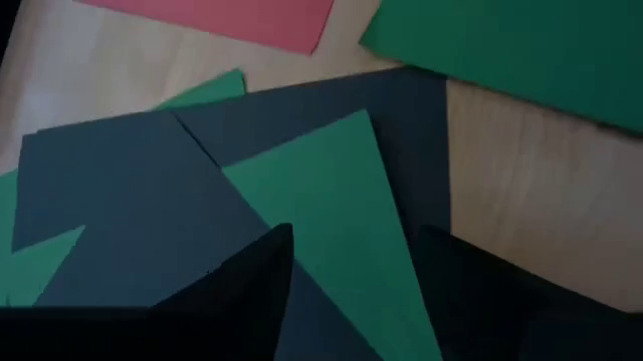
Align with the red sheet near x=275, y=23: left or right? Left.
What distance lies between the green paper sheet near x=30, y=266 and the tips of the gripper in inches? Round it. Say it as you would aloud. Eleven inches.
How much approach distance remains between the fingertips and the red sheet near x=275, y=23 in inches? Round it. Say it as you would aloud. Four inches.
